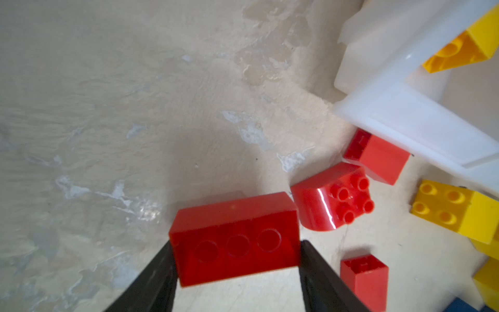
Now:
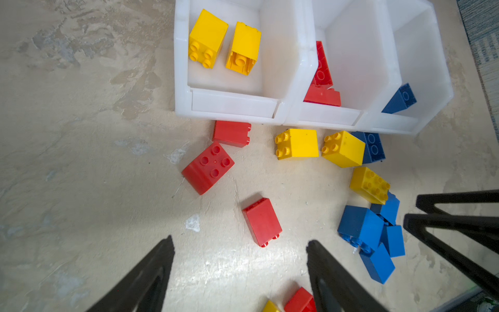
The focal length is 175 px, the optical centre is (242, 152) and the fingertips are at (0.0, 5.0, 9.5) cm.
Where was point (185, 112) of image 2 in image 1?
[356, 114]
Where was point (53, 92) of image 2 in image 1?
[163, 1]
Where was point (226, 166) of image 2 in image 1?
[365, 212]
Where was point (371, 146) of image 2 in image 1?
out of view
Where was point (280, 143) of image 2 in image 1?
[435, 199]
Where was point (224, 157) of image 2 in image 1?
[367, 199]
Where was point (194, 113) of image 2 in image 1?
[367, 121]
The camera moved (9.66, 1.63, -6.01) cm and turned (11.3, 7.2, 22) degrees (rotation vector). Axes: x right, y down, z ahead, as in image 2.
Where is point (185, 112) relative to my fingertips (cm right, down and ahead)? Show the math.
Same point in image 1: (356, 114)
Lens distortion: small
Without the rotation = (356, 114) rotated by (-11.3, -7.2, -22) degrees = (310, 118)
Disparity in x = 310 − 185 = 125 px
Pixels from centre = 310 − 242 = 68 px
Depth = (focal length × move right − pixels from centre × move ahead) ÷ disparity = (175 × 9.66 − 68 × (-6.01)) ÷ 125 = (1690.5 − (-408.68)) ÷ 125 = 2099.18 ÷ 125 = 16.8 cm
Right of the camera ≈ -5.5 cm
Down from the camera ≈ -3.5 cm
Offset = (right, down, depth) − fingertips = (-5.5, -3.5, 16.8) − (0.0, 5.0, 9.5) = (-5.5, -8.5, 7.3) cm
Would the fingertips close on that exact spot? no
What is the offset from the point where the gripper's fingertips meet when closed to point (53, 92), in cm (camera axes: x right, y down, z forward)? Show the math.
Same point in image 1: (163, 1)
Lens distortion: small
Without the rotation = (163, 1) rotated by (-11.3, -7.2, -22) degrees = (103, 84)
Disparity in x = 103 − 53 = 50 px
Pixels from centre = 103 − 242 = -139 px
Depth = (focal length × move right − pixels from centre × move ahead) ÷ disparity = (175 × 9.66 − (-139) × (-6.01)) ÷ 50 = (1690.5 − 835.39) ÷ 50 = 855.11 ÷ 50 = 17.1 cm
Right of the camera ≈ -18.6 cm
Down from the camera ≈ -5.5 cm
Offset = (right, down, depth) − fingertips = (-18.6, -5.5, 17.1) − (0.0, 5.0, 9.5) = (-18.6, -10.5, 7.6) cm
Would the fingertips close on that exact spot? no
